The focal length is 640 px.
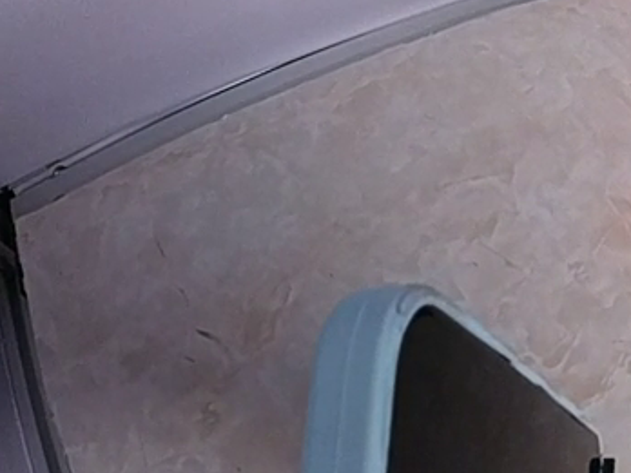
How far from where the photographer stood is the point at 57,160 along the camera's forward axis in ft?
1.244

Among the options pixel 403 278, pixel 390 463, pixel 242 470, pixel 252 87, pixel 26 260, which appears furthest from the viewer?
pixel 252 87

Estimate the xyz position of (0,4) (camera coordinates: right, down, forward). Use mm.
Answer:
(-155, -115, 277)

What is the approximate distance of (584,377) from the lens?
25.6cm

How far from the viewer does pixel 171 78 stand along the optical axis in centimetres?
36.6

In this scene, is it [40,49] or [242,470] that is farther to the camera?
[40,49]

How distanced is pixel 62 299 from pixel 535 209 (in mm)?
245

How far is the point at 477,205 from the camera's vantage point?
0.303 meters

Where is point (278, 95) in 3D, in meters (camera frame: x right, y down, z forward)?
(-0.022, -0.079, 0.356)

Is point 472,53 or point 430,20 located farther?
point 430,20

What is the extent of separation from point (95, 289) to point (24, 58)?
128mm

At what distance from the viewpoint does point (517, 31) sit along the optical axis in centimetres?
35.2

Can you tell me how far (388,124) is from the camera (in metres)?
0.334

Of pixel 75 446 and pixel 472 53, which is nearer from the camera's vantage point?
pixel 75 446

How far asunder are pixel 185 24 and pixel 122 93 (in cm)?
5.7

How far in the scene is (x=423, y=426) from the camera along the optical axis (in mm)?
80

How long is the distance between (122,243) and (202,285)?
2.14 inches

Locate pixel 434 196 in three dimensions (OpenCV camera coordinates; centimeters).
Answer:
(5.8, -2.0, 30.9)

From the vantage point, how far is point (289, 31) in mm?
369

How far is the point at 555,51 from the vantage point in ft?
1.119

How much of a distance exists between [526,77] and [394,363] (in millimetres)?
299

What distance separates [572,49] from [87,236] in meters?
0.290

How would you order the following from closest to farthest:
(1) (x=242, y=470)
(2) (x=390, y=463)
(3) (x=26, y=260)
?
(2) (x=390, y=463)
(1) (x=242, y=470)
(3) (x=26, y=260)
